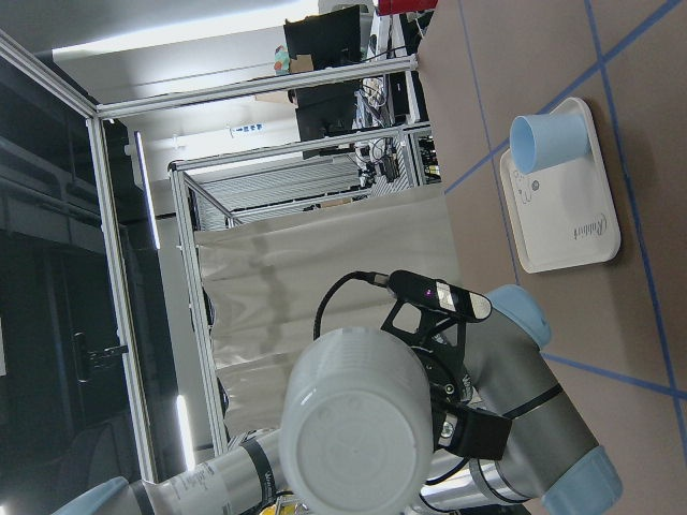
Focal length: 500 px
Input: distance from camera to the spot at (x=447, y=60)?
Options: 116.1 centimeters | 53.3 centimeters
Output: 116.1 centimeters
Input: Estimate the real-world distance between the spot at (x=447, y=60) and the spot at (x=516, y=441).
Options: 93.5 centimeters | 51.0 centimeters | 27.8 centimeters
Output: 93.5 centimeters
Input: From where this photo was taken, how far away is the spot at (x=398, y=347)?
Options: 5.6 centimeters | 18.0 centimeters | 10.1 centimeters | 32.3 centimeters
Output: 32.3 centimeters
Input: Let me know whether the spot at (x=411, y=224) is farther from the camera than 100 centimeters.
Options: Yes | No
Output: Yes
